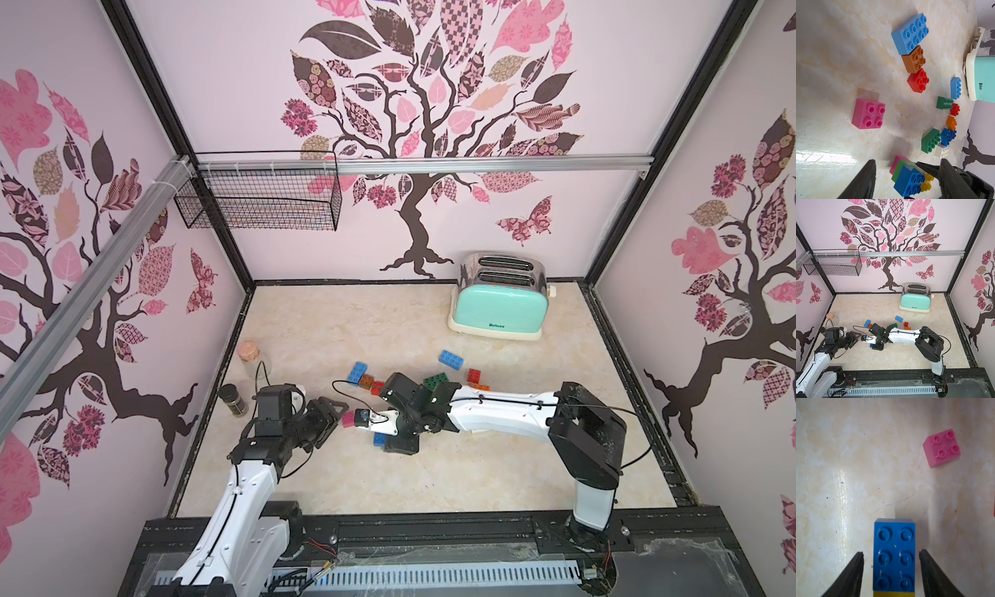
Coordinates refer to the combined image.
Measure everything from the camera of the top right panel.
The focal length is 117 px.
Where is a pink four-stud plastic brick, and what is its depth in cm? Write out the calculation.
Position in the image: (868, 114)
Endpoints: (853, 112), (882, 118)
Span in pixels = √((882 − 853)² + (118 − 112)²) = 30 px
Real span ≈ 3.5 cm
Depth = focal length × real span / span in pixels = 117 × 3.5 / 30 = 13.7 cm
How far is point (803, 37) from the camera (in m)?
0.10
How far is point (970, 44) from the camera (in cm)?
45.8
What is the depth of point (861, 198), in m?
0.07
